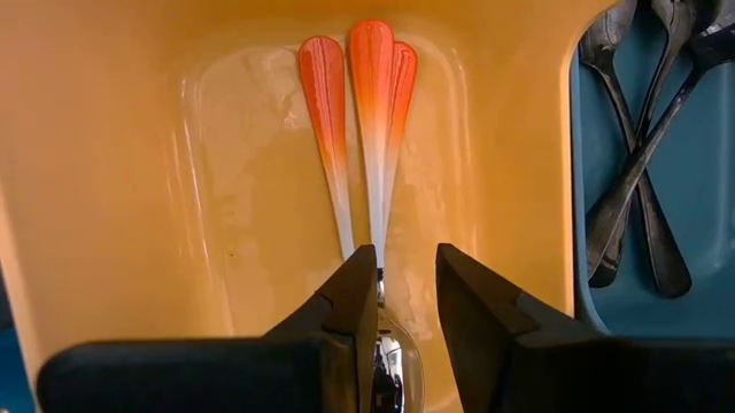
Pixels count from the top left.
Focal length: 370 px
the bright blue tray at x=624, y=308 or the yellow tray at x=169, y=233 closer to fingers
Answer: yellow tray
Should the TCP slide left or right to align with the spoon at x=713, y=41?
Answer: right
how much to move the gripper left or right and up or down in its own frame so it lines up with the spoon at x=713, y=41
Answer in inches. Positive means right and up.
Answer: 5.8, 2.6
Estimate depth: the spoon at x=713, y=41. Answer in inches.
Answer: 6.6
